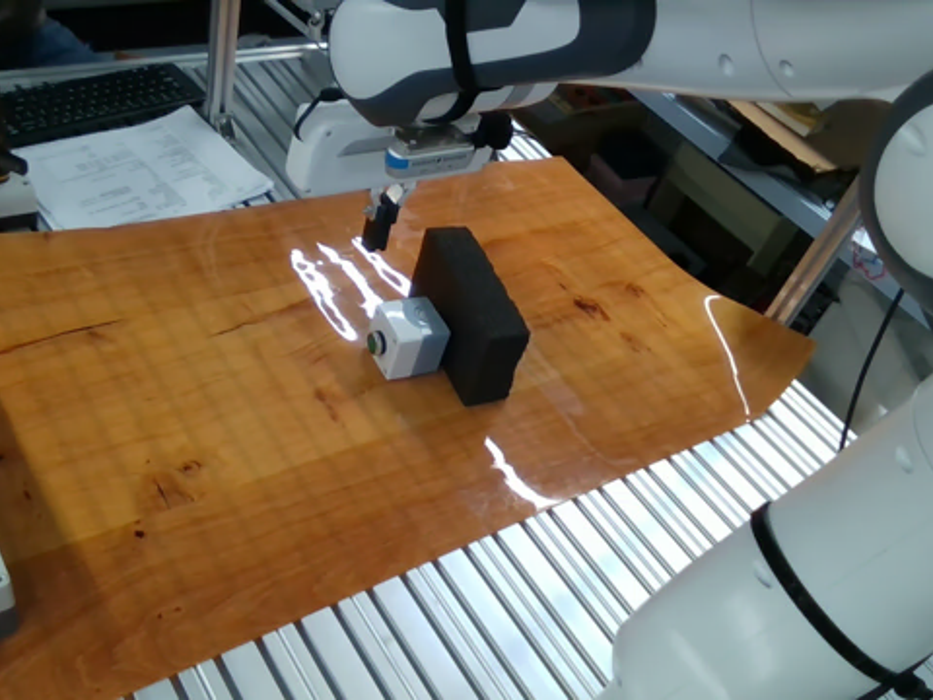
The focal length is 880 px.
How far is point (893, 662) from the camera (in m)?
0.461
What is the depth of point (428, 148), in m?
0.798
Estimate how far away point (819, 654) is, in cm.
46.5
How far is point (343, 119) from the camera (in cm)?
72.9
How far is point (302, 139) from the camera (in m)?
0.732
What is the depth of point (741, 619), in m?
0.482
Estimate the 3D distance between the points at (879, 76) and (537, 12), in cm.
17.5
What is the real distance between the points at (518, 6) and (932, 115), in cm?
23.8
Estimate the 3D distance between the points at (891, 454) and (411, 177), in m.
0.502
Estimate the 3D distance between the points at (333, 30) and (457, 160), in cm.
25.6
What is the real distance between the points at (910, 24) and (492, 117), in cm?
46.3
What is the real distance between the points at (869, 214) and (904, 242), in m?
0.022
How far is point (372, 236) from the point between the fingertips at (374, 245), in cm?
2.4
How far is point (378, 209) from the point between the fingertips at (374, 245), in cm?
5.6
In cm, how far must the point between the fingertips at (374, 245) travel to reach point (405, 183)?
8.2
